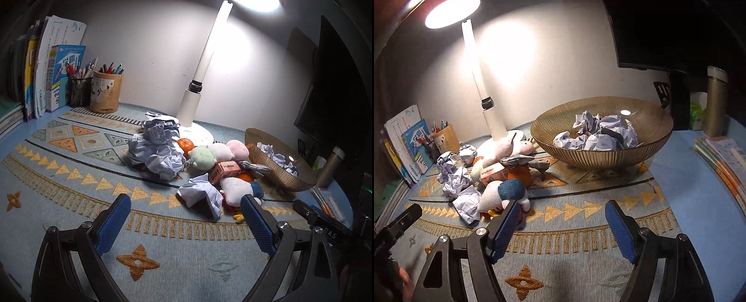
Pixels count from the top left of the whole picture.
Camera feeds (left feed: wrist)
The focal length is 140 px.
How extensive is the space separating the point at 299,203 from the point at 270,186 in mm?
158

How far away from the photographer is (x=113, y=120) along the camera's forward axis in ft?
1.14

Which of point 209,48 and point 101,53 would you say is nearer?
point 209,48

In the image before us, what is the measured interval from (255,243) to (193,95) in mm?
354

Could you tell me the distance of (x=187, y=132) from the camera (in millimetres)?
368

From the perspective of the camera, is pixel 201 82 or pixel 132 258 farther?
pixel 201 82

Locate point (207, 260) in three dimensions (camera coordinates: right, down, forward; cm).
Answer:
(2.7, 12.5, 13.4)

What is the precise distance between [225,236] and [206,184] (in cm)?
8.2

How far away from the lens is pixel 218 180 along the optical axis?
0.25 m

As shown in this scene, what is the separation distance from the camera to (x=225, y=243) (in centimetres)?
16.1

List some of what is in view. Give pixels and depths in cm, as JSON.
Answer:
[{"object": "crumpled paper ball", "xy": [201, 194], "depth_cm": 18.6}, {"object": "plush toy", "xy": [235, 189], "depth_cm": 21.1}, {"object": "patterned mat", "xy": [70, 176], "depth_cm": 16.4}]

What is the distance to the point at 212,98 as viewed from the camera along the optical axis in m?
0.43

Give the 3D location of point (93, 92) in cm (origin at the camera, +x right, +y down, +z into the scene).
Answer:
(-26.1, -17.9, 32.2)

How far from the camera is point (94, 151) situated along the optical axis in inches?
8.99

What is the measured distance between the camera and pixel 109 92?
0.33 m

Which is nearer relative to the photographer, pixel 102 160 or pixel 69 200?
pixel 69 200

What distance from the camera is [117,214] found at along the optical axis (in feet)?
0.28

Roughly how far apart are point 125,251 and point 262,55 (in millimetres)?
591
